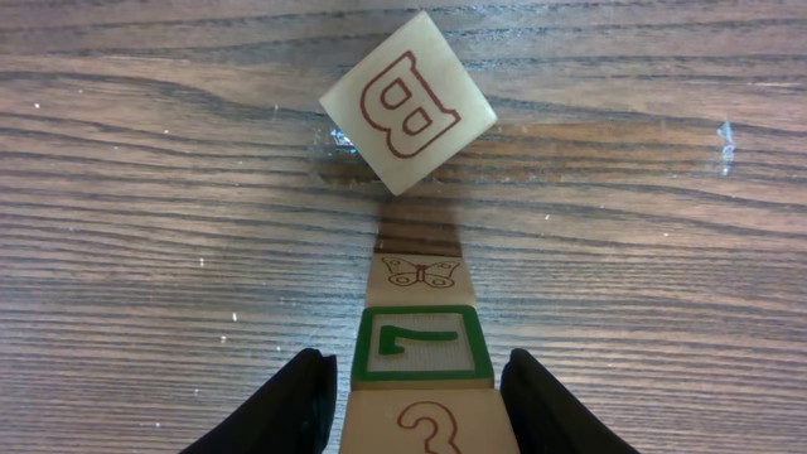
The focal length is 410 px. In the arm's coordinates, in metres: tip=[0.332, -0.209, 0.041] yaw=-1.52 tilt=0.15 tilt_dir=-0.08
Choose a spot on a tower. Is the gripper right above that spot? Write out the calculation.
Tower: at (423, 343)
Spot straight below the gripper: (399, 282)
Offset right in the image ≈ 0.005 m
Offset up in the image ≈ 0.010 m (measured in the arm's xy plane; from this camera angle, the point appears below the landing spot)
Image right, in the arm's axes = (cos(yaw), sin(yaw)) = (cos(-1.52), sin(-1.52)) = (0.051, -0.999)
Image up, in the arm's axes = (-sin(yaw), cos(yaw)) = (0.999, 0.051)
Move = offset right × image right + offset up × image up = 0.005 × (0.051, -0.999) + 0.010 × (0.999, 0.051) = (0.010, -0.004) m
Target = tip + move = (0.332, -0.209) + (0.010, -0.004) = (0.342, -0.213) m
Length of the move = √(0.010² + (-0.004)²) = 0.011 m
Lined up (within 0.02 m)? 0.011 < 0.02, so yes
